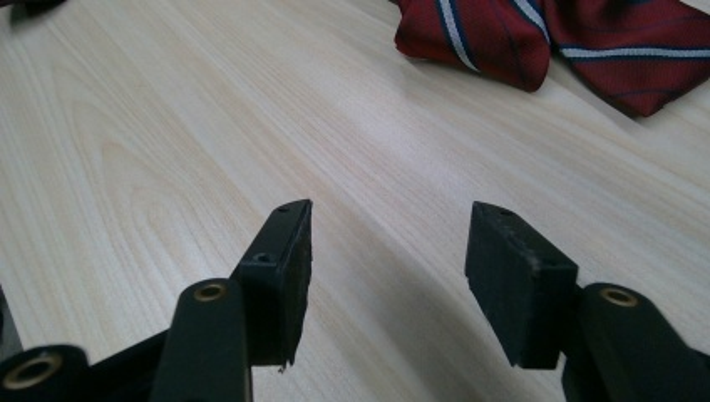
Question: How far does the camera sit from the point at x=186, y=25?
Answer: 22 cm.

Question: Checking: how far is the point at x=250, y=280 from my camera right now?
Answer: 7 cm.

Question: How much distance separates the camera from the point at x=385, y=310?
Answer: 13 cm.

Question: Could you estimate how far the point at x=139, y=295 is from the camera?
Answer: 15 cm.

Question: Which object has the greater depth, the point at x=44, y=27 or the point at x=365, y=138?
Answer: The point at x=44, y=27.

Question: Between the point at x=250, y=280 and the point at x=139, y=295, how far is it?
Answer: 11 cm.

